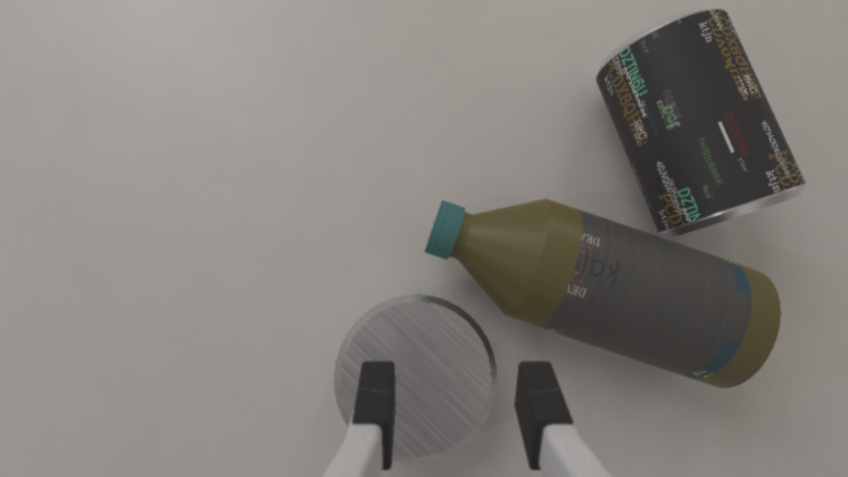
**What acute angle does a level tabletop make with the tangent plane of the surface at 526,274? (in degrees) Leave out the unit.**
39

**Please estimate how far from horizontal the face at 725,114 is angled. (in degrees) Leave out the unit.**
13

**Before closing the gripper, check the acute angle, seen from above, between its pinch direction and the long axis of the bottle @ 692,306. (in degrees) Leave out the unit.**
18

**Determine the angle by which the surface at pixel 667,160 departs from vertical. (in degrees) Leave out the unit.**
26

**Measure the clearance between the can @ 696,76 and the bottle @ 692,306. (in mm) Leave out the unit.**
5

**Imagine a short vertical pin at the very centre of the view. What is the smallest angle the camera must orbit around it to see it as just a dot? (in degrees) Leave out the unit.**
10

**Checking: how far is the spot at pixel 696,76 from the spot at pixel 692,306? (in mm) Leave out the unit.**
116

